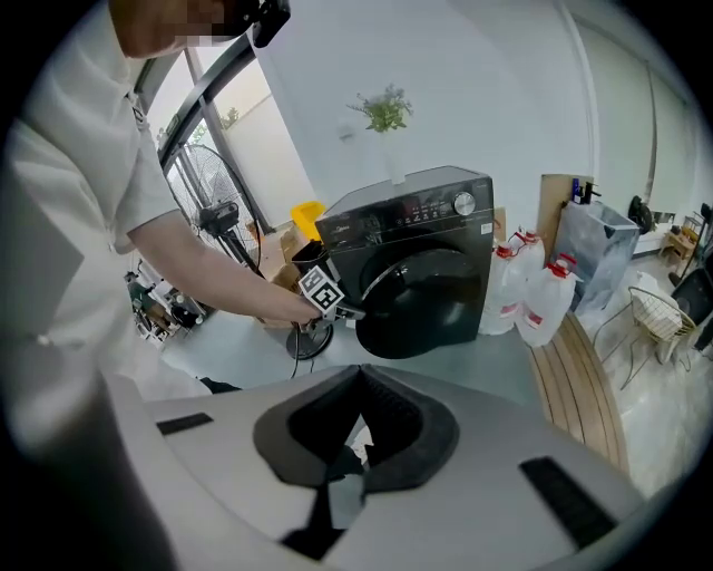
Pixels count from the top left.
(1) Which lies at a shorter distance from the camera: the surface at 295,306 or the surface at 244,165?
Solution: the surface at 295,306
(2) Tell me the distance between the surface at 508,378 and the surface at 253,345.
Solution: 202.3 cm
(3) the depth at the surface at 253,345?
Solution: 150.0 cm
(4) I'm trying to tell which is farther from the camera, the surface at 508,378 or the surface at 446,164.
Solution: the surface at 446,164
